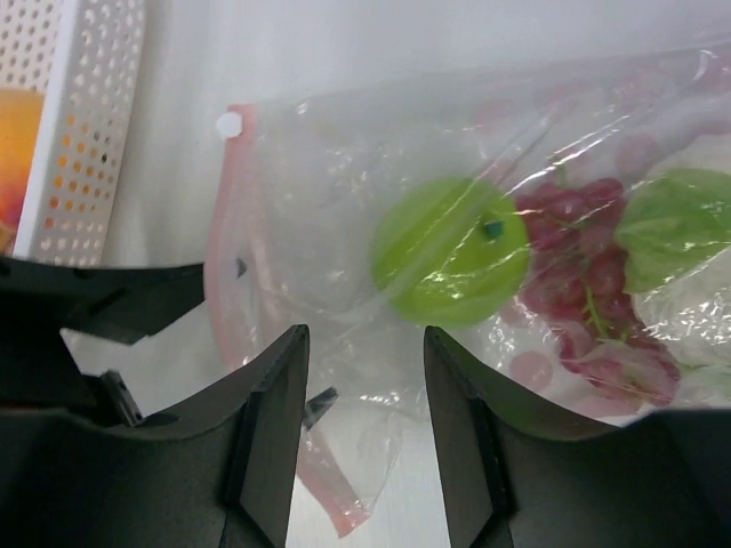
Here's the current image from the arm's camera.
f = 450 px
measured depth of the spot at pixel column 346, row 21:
293 mm
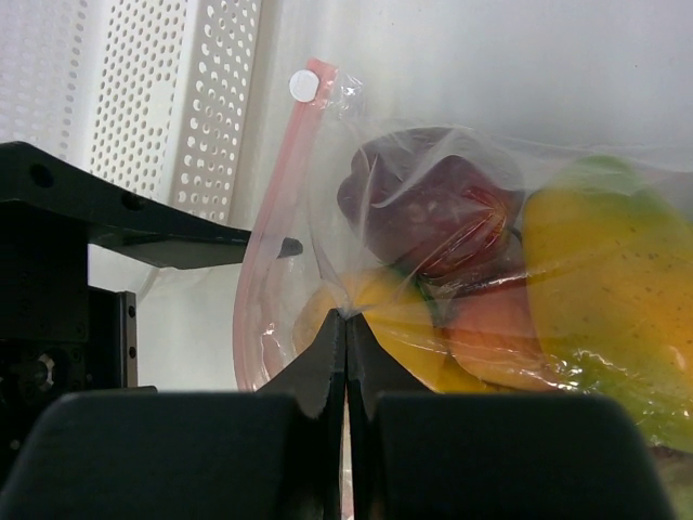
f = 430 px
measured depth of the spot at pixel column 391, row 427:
33 mm
